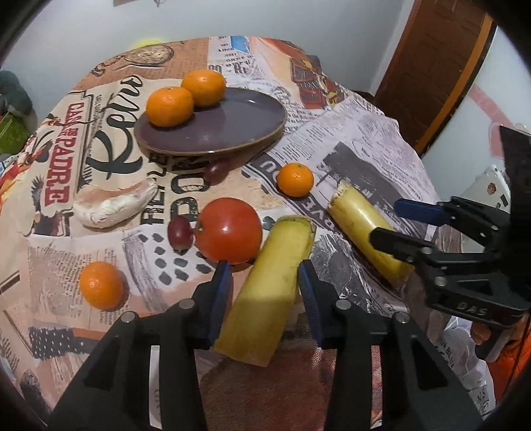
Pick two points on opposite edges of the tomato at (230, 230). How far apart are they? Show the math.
Actual size: about 4.4 cm
Edges: (197, 223), (262, 238)
Apparent size = sqrt((262 - 197)^2 + (238 - 223)^2) = 67 px
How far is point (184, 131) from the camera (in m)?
0.217
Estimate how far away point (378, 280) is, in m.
0.161
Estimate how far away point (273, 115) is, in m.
0.235
